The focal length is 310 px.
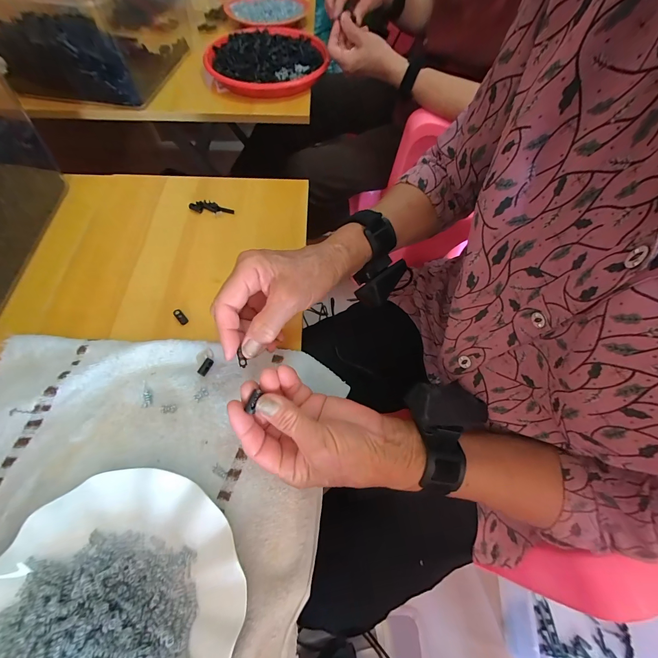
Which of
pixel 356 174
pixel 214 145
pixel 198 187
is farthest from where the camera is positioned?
pixel 214 145

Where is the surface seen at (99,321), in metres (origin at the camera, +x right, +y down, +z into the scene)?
(-0.262, -0.009, 0.355)

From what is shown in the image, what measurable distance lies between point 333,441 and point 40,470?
0.260m

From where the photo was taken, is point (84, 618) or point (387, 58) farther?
point (387, 58)

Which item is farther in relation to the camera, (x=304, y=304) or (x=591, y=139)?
(x=304, y=304)

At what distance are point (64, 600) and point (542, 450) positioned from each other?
397mm

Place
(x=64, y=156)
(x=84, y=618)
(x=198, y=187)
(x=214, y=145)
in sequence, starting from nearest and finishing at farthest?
(x=84, y=618) < (x=198, y=187) < (x=64, y=156) < (x=214, y=145)

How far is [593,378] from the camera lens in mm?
204

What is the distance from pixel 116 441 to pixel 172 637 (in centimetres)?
15.8

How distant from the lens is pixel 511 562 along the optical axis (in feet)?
1.039

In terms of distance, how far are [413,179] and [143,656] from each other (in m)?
0.458

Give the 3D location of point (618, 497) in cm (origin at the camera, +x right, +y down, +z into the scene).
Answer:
(22.9, 13.3, 24.6)

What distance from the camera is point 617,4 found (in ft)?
0.490

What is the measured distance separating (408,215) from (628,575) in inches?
15.68

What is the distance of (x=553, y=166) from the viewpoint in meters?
0.203

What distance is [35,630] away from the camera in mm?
210

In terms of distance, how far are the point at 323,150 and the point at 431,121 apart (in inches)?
8.49

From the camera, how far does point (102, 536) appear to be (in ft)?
0.833

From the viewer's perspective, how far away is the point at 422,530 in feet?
1.041

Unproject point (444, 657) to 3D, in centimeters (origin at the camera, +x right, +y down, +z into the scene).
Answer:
(24.6, 70.1, 66.4)

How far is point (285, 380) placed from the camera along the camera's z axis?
0.252 meters

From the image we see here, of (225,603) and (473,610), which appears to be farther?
(473,610)

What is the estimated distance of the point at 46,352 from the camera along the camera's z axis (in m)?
0.324
